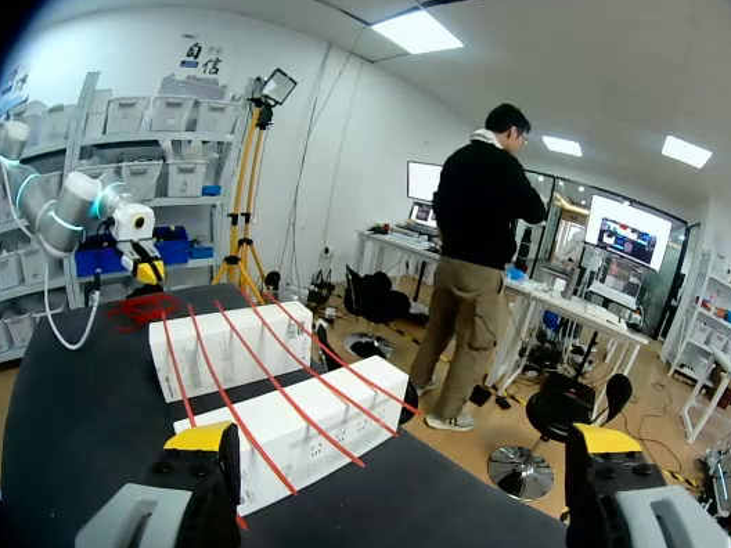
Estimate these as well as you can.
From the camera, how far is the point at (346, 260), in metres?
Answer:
That's 3.408m.
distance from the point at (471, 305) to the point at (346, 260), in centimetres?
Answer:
~231.1cm
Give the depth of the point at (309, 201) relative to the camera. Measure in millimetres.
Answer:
It's about 2831mm away.
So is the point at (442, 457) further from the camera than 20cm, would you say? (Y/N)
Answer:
Y
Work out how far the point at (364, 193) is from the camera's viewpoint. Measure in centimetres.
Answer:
About 329.6cm from the camera.
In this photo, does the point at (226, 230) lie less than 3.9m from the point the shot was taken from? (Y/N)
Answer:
Y
